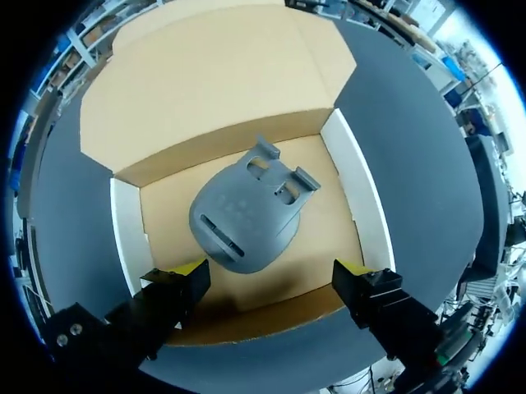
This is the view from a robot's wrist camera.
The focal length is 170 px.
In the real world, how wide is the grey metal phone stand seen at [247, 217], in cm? about 8.8 cm
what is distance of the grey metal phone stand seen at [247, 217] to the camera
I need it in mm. about 144 mm
